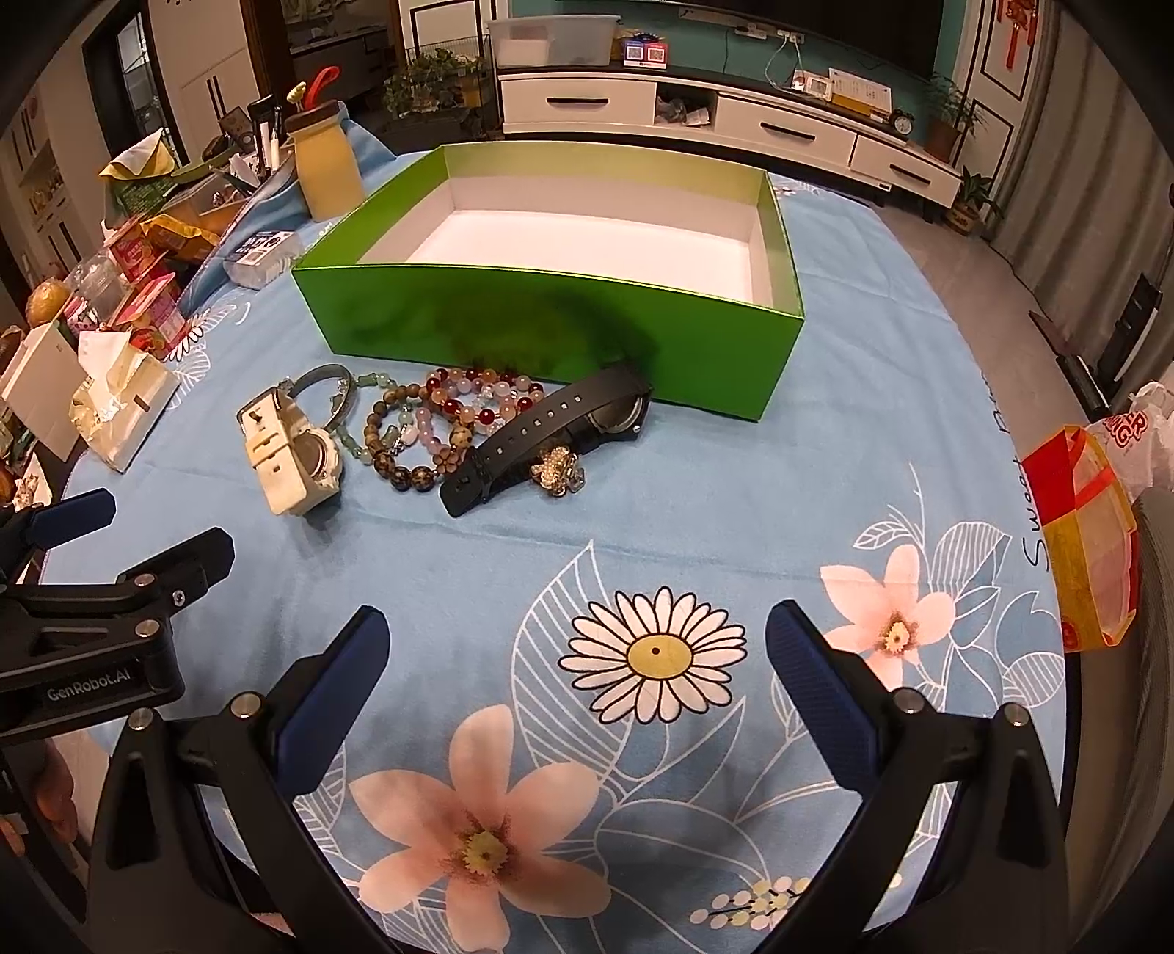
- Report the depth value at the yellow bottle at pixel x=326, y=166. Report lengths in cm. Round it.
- 34 cm
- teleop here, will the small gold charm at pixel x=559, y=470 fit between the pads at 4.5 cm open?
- yes
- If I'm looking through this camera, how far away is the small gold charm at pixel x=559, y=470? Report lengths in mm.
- 201 mm
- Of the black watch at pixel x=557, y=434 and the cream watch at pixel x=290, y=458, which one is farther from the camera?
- the black watch
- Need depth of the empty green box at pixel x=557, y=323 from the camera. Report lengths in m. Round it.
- 0.21 m
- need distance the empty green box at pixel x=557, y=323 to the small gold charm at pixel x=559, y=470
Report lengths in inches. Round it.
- 3 in
